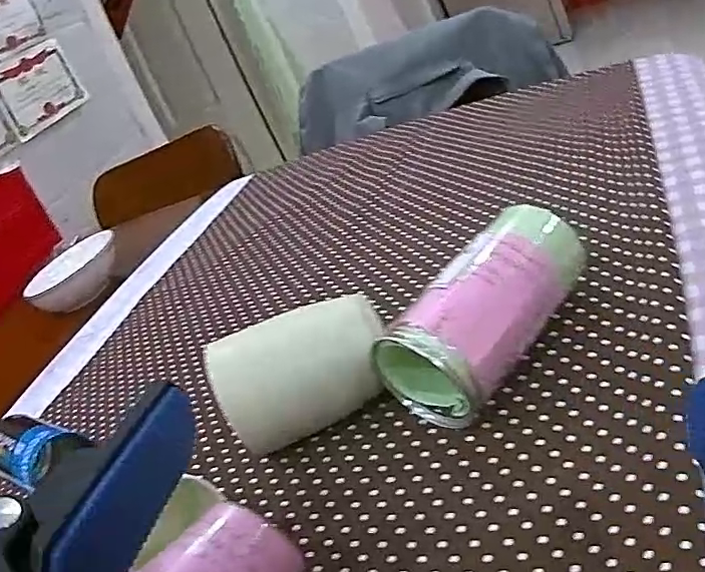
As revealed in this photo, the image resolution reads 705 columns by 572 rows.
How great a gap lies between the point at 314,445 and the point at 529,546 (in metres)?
0.16

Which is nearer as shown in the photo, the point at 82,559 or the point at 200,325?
the point at 82,559

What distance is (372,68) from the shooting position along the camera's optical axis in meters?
1.09

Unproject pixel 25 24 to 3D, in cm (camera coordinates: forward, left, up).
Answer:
(137.7, 89.8, 65.1)

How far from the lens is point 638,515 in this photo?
232mm

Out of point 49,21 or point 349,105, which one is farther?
point 49,21

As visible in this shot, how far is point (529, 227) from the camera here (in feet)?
1.15

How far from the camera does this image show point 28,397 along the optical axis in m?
0.64

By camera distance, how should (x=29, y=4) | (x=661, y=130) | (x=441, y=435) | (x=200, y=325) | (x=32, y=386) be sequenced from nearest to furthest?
(x=441, y=435) → (x=661, y=130) → (x=200, y=325) → (x=32, y=386) → (x=29, y=4)

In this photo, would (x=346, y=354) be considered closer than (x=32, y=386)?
Yes

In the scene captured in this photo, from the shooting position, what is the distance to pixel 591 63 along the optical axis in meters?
2.97

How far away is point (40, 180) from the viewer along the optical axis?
139.8 centimetres

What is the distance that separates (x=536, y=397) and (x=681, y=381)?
0.08 metres

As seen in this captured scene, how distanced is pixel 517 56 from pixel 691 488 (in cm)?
88.2

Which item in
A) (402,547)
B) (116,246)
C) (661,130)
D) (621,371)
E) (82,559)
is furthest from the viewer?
(116,246)

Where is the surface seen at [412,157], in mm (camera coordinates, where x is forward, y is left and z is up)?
(723, -71, 152)

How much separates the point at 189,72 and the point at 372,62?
1.65 meters

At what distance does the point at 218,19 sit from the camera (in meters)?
2.39

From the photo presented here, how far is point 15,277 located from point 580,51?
3206 mm

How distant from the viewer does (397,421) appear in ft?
1.19

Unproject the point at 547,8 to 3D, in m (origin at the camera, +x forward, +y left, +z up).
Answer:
(3.440, -1.188, 1.725)

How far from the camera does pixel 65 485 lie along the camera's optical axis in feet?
0.28

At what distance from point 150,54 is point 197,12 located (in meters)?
0.27
